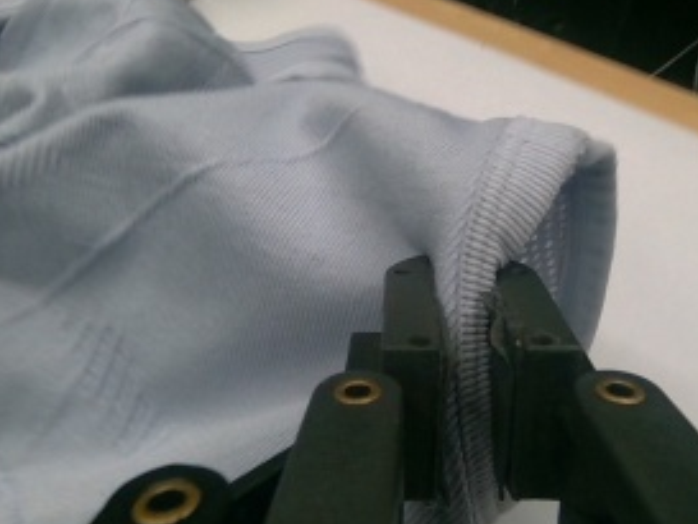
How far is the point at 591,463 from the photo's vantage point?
62 millimetres

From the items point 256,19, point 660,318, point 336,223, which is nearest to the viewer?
point 336,223

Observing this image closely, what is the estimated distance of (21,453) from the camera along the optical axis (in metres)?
0.164

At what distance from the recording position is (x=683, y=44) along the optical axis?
1456mm

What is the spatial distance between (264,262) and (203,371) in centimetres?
3.6

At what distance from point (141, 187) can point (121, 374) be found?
0.176 ft

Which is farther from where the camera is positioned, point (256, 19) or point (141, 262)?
point (256, 19)

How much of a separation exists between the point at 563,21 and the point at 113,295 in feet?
6.346

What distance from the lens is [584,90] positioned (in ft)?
1.122

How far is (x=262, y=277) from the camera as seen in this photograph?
0.137 meters

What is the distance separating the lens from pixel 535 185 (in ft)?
0.341

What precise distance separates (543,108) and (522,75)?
4.2 centimetres

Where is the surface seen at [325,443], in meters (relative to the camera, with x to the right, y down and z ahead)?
(-0.002, 0.020, 0.061)

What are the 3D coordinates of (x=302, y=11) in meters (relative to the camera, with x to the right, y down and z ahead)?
(-0.033, -0.185, 0.416)

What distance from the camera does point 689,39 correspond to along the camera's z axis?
1443 millimetres

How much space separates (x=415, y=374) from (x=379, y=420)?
14 millimetres

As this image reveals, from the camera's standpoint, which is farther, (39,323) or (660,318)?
(660,318)

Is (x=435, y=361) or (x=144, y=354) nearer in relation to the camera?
(x=435, y=361)

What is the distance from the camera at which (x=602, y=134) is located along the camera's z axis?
0.306 m

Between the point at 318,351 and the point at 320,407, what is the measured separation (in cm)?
6.5

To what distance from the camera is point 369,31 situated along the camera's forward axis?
0.393 meters

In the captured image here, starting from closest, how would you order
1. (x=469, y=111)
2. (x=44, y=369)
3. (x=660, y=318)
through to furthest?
(x=44, y=369) → (x=660, y=318) → (x=469, y=111)

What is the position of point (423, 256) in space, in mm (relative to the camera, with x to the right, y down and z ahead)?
(16, -1, 116)
